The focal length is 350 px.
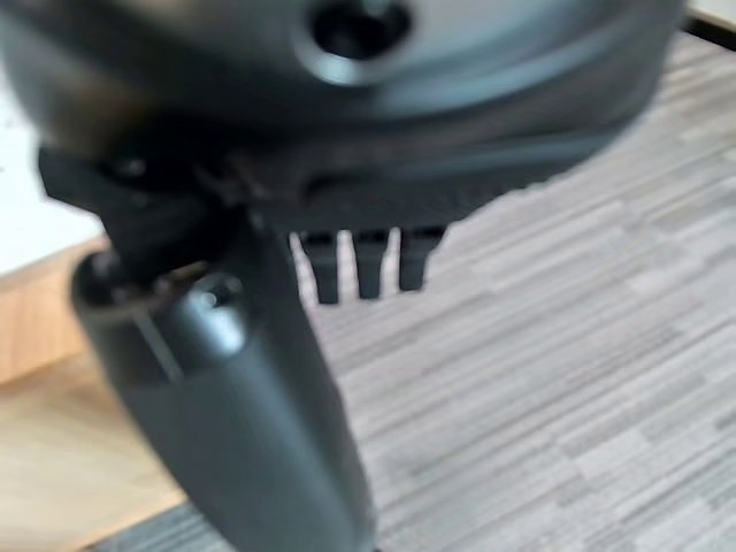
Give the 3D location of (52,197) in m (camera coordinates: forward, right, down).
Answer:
(0.062, -0.056, -0.016)

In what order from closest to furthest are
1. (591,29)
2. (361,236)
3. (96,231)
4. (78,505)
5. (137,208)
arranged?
1. (591,29)
2. (137,208)
3. (361,236)
4. (96,231)
5. (78,505)

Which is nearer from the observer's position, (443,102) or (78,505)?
(443,102)

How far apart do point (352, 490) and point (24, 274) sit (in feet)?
0.82

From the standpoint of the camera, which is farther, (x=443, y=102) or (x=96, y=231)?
(x=96, y=231)

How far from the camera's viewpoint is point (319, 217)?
6.5cm

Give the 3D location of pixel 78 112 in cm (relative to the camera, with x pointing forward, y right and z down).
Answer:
(5.0, -4.2, -2.6)

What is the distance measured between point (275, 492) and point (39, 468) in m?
0.31

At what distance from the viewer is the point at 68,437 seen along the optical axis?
248 mm

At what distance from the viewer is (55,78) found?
4.6cm

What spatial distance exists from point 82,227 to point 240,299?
0.23 m

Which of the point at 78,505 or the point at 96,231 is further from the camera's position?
the point at 78,505

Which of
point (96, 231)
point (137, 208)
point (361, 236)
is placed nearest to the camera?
point (137, 208)

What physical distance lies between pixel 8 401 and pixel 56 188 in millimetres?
223

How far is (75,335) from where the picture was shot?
189mm

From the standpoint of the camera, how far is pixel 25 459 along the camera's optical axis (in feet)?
0.81

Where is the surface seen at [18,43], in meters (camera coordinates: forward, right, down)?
(0.042, -0.044, -0.031)

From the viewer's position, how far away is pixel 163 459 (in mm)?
68

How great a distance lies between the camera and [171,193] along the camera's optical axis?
0.06 m

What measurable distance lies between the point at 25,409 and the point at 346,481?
0.780ft

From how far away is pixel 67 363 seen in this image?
195mm

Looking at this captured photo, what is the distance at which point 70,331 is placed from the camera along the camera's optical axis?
189 mm
